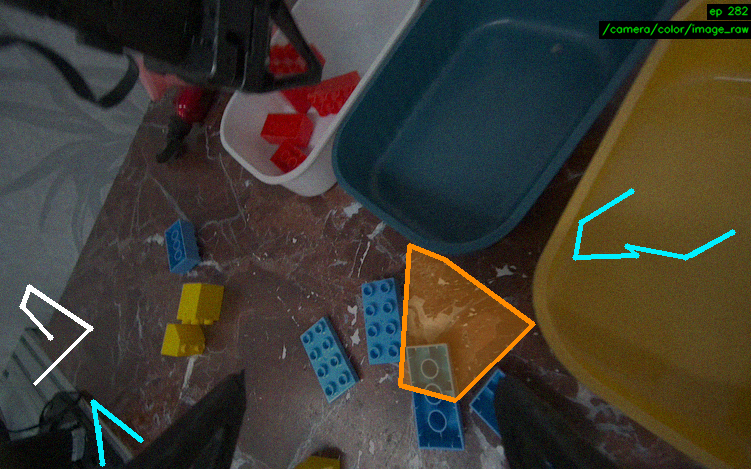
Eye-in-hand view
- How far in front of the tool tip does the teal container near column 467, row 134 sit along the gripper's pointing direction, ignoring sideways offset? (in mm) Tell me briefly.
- Estimated 205 millimeters.
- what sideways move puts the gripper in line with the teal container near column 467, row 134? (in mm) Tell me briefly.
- About 101 millimeters to the right, I think.
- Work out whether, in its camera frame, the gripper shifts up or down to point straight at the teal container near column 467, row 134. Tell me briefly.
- Up.
